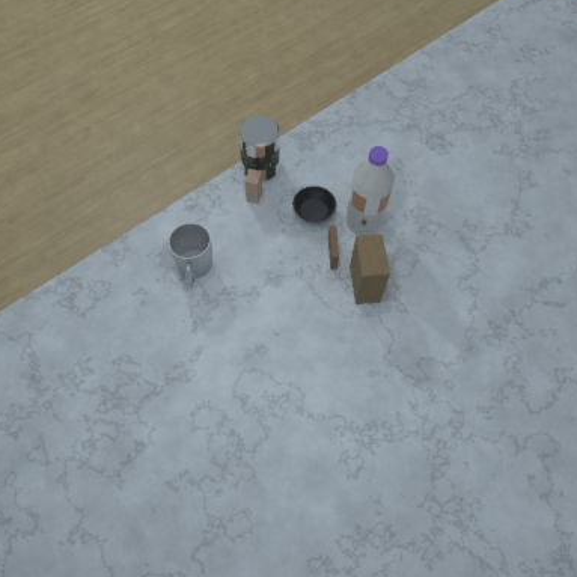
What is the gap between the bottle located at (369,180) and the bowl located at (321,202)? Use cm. 2.0 cm
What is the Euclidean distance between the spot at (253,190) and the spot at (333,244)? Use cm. 18.3 cm
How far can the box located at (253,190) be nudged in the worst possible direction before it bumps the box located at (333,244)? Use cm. 14.8 cm
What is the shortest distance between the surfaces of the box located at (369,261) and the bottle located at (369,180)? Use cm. 6.1 cm
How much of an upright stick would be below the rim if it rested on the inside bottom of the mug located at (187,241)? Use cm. 7.5 cm
